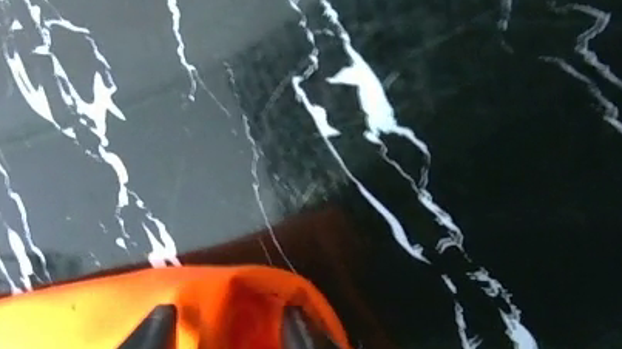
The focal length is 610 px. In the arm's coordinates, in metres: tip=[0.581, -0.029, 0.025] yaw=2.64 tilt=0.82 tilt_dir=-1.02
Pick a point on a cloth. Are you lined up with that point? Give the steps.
Cloth: pixel (13, 340)
Where the gripper would land, going straight down: (227, 316)
Offset right in the image ~ -0.160 m
Offset up in the image ~ -0.098 m
Image right, in the arm's axes = (cos(yaw), sin(yaw)) = (cos(2.64), sin(2.64)) = (-0.877, 0.481)
Image up, in the arm's axes = (-sin(yaw), cos(yaw)) = (-0.481, -0.877)
Move = offset right * image right + offset up * image up = -0.160 * (-0.877, 0.481) + (-0.098) * (-0.481, -0.877) = (0.187, 0.009) m
New position = tip + move = (0.581, -0.029) + (0.187, 0.009) = (0.768, -0.020) m
Length of the move = sqrt(0.187**2 + 0.009**2) = 0.187 m
Lined up (within 0.02 m)? 0.187 >= 0.02, so no
